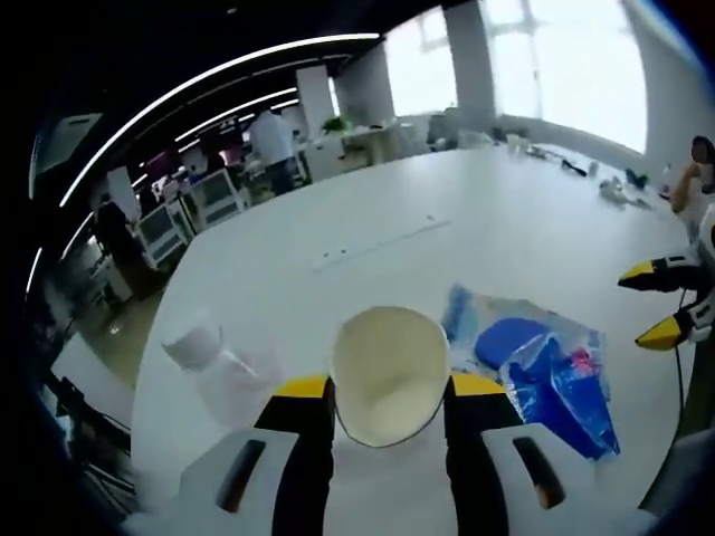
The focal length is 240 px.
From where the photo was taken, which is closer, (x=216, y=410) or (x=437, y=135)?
(x=216, y=410)

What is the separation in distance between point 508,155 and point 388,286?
3.311 ft

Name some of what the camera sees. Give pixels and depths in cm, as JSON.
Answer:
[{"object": "desk", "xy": [447, 235], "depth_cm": 42.6}, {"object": "translucent plastic cup", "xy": [219, 360], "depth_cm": 9.1}, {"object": "paper cup", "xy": [391, 374], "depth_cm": 11.4}]

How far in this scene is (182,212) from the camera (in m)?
2.332

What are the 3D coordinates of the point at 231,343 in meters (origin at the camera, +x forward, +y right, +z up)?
(0.297, -0.225, -0.101)

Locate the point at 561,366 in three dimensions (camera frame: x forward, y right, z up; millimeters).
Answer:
(161, 167, -84)

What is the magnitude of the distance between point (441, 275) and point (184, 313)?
1.685 ft

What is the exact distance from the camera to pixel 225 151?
2.253 m

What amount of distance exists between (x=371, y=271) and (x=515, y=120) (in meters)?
2.549

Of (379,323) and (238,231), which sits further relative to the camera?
(238,231)

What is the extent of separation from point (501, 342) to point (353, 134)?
3129 mm

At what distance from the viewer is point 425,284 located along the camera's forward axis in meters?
0.335

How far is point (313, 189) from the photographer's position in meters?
0.810

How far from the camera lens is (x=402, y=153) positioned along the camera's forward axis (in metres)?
2.713

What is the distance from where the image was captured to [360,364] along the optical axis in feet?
0.382

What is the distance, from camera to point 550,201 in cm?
49.3

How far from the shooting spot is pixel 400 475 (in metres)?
0.151

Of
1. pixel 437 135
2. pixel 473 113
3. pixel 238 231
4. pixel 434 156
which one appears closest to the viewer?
pixel 238 231
